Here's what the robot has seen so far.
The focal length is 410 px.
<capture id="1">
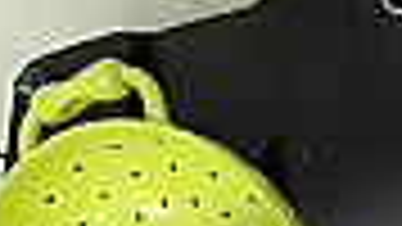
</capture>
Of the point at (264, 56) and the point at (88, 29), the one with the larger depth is the point at (88, 29).
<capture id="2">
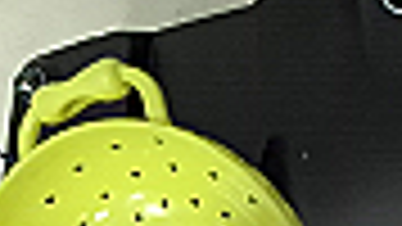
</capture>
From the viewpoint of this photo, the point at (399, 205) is 14.3 inches away.
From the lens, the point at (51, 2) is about 38.1 inches away.
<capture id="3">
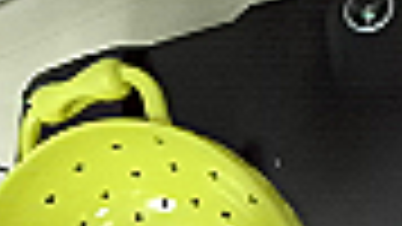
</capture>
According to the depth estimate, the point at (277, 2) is 19.7 inches from the camera.
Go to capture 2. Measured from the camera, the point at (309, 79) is 17.1 inches away.
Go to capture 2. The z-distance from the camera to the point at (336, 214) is 15.3 inches.
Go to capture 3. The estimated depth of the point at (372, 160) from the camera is 16.0 inches.
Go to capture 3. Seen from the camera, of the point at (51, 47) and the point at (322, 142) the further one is the point at (51, 47).
